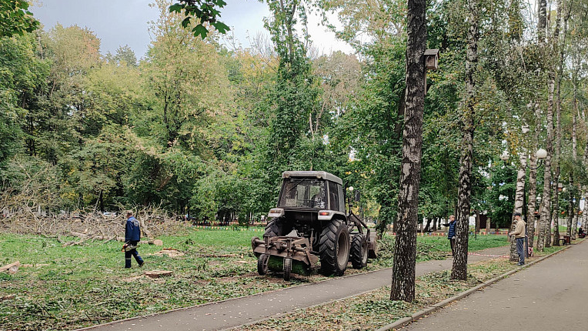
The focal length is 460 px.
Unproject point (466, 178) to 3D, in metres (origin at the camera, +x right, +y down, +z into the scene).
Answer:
(4.73, 0.35, 12.41)

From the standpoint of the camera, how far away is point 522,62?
510 inches

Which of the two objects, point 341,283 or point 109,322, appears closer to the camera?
point 109,322

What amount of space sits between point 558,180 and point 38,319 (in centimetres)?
2888

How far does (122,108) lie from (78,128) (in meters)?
4.36

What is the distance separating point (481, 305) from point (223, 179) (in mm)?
20488

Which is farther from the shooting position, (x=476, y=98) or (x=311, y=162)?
(x=311, y=162)

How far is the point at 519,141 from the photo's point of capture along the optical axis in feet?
40.8

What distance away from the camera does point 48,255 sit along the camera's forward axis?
16215 mm

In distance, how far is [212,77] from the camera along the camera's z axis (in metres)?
37.8

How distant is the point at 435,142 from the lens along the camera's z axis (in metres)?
19.5

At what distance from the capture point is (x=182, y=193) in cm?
4081

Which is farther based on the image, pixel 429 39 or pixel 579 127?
pixel 579 127

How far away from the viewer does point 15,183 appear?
35788 mm

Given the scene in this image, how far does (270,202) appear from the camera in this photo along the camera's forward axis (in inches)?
879

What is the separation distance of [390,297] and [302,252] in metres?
3.06

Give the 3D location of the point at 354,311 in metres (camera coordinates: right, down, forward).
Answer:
(1.09, 2.61, 8.18)

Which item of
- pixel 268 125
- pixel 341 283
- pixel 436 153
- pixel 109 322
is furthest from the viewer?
pixel 268 125

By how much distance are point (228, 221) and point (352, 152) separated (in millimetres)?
34668

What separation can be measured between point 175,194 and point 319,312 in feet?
112

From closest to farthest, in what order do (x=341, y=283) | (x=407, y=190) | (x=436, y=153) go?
1. (x=407, y=190)
2. (x=341, y=283)
3. (x=436, y=153)

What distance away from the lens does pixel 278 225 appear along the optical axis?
1282cm

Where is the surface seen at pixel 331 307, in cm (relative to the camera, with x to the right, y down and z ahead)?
(70, 265, 854)
